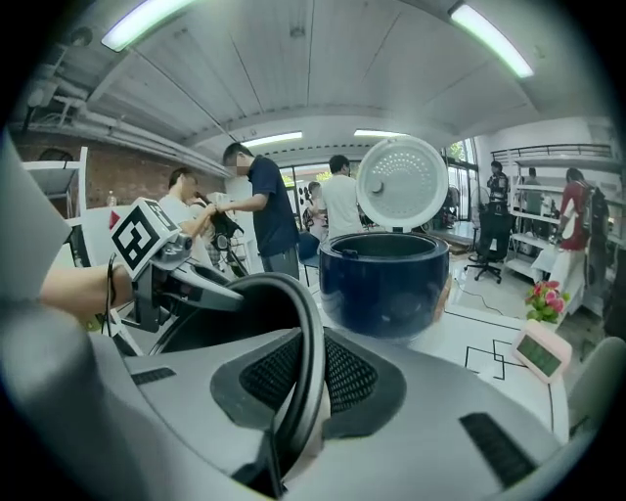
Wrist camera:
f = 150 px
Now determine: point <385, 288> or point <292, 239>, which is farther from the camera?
Point <292, 239>
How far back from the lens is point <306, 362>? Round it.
3 inches
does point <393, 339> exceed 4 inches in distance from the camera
Yes
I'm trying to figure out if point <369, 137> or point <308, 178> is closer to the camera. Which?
Point <369, 137>
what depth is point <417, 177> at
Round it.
13 inches
